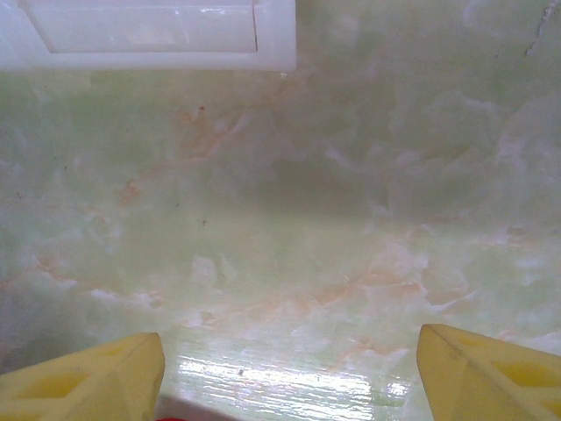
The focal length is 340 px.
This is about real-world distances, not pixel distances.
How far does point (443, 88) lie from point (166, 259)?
6.34 inches

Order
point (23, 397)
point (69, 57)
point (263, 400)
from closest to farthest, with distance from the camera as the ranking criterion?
point (23, 397) < point (69, 57) < point (263, 400)

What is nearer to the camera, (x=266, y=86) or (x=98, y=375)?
(x=98, y=375)

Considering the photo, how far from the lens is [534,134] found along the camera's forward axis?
15.6 centimetres

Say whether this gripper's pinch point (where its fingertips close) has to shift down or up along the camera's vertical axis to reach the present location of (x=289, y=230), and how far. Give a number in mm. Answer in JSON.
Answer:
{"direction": "up", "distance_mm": 27}

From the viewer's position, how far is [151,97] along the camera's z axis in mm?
176

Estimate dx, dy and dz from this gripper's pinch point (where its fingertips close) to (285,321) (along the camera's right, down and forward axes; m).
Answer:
(-0.001, 0.019, 0.079)

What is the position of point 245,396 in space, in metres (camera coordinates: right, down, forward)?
(-0.019, 0.096, 0.176)

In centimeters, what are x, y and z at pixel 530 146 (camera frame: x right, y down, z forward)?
(11.4, -3.0, 15.6)

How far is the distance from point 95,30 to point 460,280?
19.4 cm

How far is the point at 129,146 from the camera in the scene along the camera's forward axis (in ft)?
0.586

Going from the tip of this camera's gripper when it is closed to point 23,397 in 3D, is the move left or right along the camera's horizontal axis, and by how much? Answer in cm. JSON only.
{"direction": "left", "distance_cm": 5.0}

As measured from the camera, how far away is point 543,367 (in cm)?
6.8

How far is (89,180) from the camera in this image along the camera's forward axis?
18.2 cm

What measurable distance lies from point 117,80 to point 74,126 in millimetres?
35

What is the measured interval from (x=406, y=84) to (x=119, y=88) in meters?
0.146

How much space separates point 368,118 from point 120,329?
0.169 m

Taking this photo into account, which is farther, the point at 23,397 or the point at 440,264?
the point at 440,264

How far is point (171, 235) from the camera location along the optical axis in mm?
178

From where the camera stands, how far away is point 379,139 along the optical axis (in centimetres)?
16.4

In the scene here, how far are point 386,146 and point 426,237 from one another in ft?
0.157

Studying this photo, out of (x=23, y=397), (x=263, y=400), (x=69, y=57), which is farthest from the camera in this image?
(x=263, y=400)

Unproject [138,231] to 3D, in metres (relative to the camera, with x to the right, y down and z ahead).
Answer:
(-0.076, 0.011, 0.180)

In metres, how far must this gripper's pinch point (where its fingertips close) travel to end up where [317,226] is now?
0.083

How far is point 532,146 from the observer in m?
0.156

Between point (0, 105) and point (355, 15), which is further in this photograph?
point (0, 105)

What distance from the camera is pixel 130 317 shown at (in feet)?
0.597
